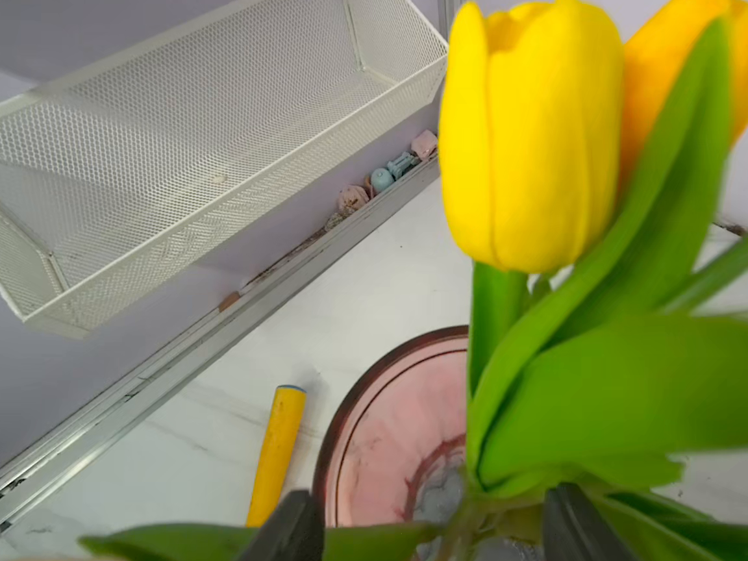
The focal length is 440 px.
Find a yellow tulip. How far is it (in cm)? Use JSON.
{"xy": [534, 80], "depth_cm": 6.4}
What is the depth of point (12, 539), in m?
0.34
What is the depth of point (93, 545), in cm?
6.7
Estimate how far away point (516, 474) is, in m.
0.10
